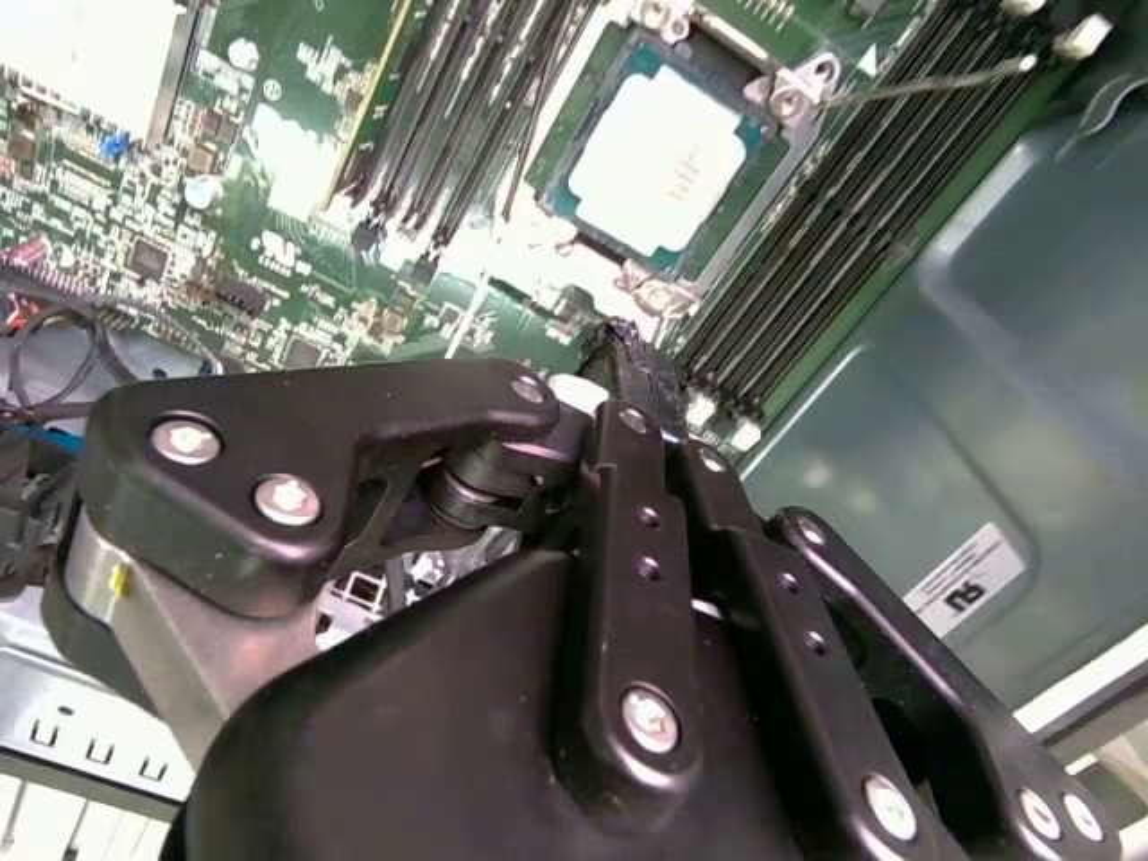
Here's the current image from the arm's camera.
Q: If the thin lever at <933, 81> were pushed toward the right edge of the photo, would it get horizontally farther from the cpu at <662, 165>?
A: yes
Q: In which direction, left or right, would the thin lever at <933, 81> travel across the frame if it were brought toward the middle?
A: left
